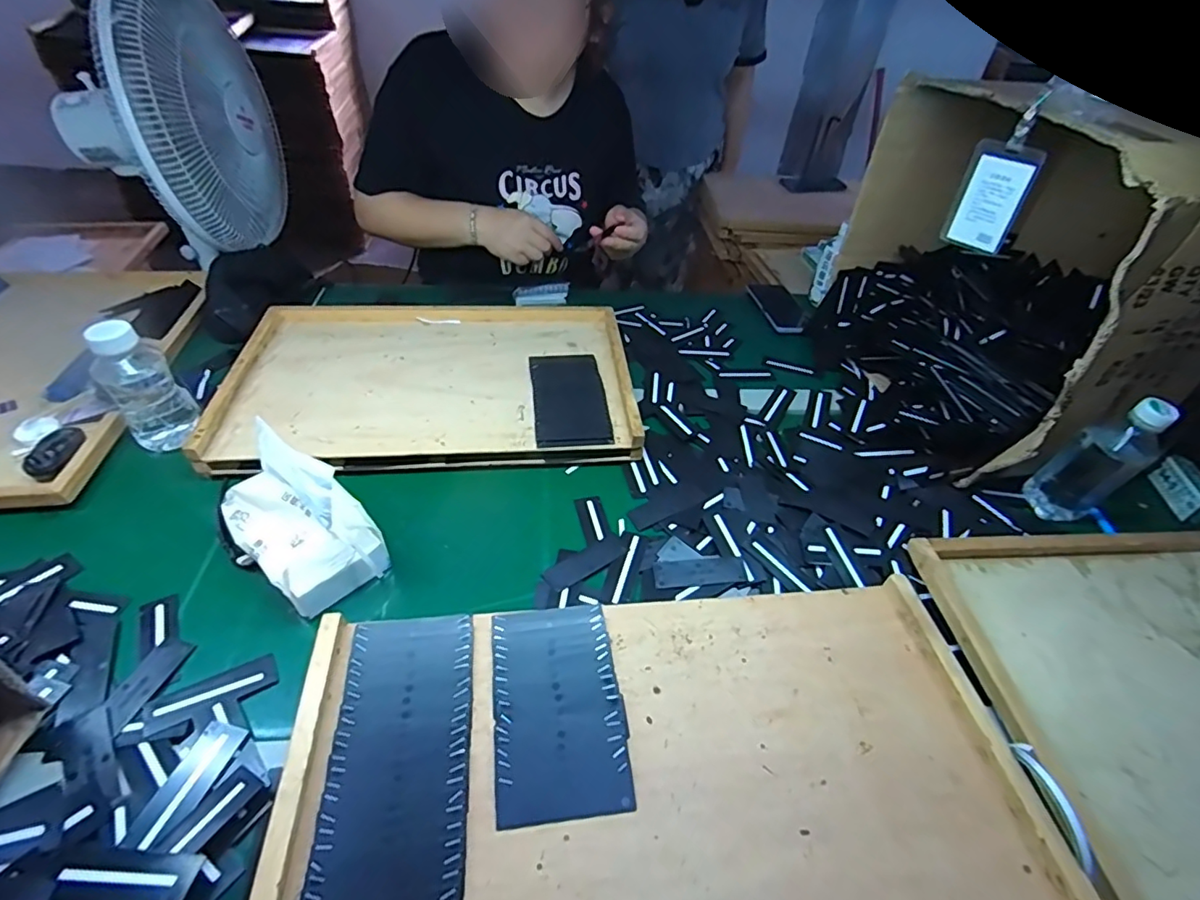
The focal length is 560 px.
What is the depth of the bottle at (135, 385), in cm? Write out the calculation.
Edges: (92, 324), (182, 446)
True span ≈ 17.0 cm
Apparent span = √((182 − 92)² + (446 − 324)²) = 152 px
Depth = focal length × true span ÷ apparent span = 560 × 17.0 ÷ 152 = 62.6 cm
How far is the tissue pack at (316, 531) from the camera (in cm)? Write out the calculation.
Edges: (255, 418), (379, 577)
True span ≈ 18.9 cm
Apparent span = √((379 − 255)² + (577 − 418)²) = 202 px
Depth = focal length × true span ÷ apparent span = 560 × 18.9 ÷ 202 = 52.4 cm
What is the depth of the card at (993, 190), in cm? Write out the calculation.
Edges: (1024, 146), (980, 252)
True span ≈ 12.1 cm
Apparent span = √((1024 − 980)² + (252 − 146)²) = 115 px
Depth = focal length × true span ÷ apparent span = 560 × 12.1 ÷ 115 = 58.9 cm
